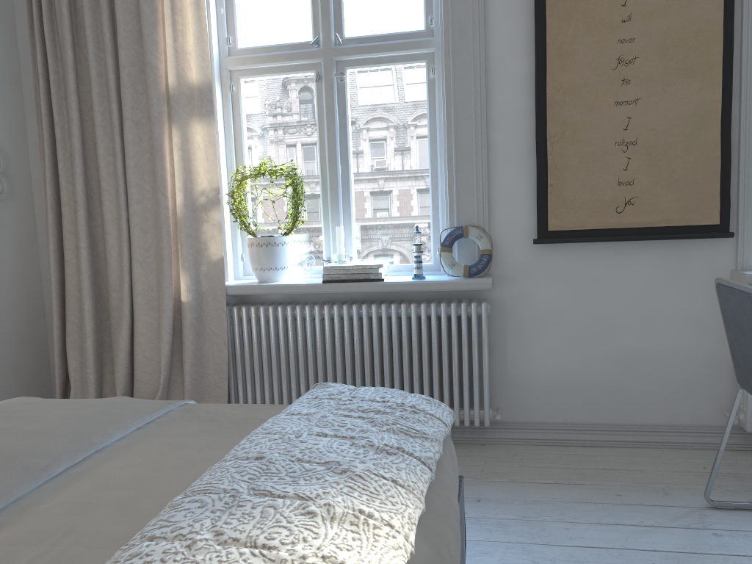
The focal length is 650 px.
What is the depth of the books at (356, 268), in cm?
293.4
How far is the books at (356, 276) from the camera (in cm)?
294.5
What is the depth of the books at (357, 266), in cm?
293.1
